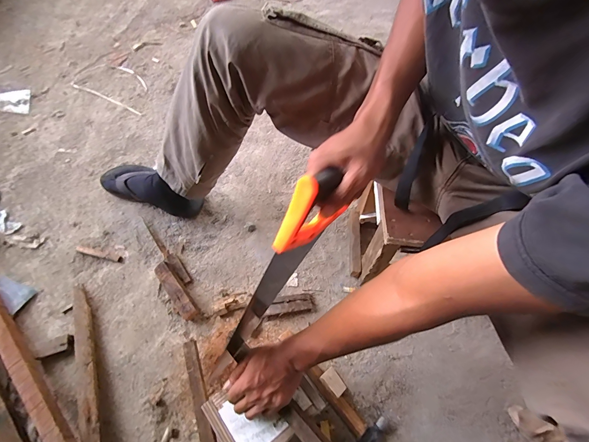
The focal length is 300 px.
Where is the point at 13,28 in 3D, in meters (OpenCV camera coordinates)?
(-1.088, -0.745, 1.153)

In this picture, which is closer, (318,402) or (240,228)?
(318,402)

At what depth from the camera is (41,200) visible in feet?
2.567

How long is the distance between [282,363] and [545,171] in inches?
15.69

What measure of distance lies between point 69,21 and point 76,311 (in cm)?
122.1

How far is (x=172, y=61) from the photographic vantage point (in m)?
1.090

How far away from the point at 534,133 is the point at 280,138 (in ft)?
2.471

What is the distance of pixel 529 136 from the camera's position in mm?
221

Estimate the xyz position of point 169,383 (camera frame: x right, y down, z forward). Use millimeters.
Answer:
(-242, 315, 571)

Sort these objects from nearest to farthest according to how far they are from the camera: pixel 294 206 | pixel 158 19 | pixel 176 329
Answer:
1. pixel 294 206
2. pixel 176 329
3. pixel 158 19

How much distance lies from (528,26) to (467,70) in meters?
0.086

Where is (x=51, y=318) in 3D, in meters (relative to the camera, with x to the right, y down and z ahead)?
(-0.516, 0.208, 0.629)

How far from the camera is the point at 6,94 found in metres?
0.956

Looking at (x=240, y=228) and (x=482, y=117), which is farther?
(x=240, y=228)

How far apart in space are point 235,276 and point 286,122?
1.273 feet

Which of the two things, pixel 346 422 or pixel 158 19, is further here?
pixel 158 19

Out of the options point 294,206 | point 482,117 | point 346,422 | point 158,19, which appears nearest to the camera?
point 482,117

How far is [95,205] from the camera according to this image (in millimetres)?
771

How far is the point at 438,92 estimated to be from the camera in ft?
1.167

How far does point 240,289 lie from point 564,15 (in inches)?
25.38

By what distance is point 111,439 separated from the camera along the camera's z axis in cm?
52.6

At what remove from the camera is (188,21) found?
1.232 metres

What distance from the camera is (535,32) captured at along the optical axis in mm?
166
